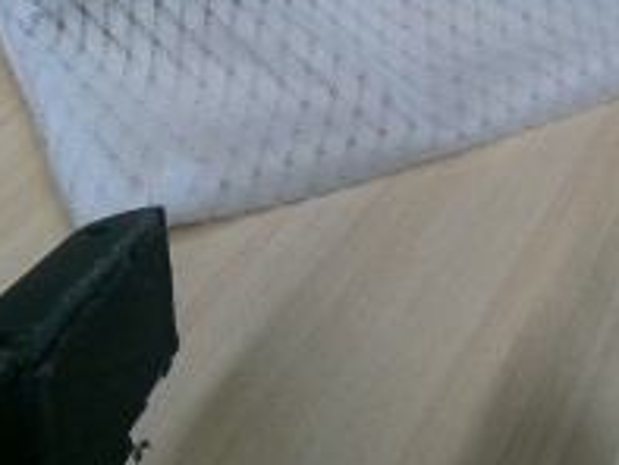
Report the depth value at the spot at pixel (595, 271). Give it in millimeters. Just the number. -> 128
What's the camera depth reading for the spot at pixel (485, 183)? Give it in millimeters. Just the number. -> 138
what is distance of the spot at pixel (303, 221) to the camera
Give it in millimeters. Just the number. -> 135
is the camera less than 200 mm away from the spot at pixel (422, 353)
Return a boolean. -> true
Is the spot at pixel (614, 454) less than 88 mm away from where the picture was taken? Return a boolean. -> false
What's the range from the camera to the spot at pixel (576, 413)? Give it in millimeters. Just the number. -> 116
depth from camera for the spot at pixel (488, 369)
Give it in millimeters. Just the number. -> 120
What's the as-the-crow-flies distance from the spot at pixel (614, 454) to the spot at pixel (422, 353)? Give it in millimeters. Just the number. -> 37
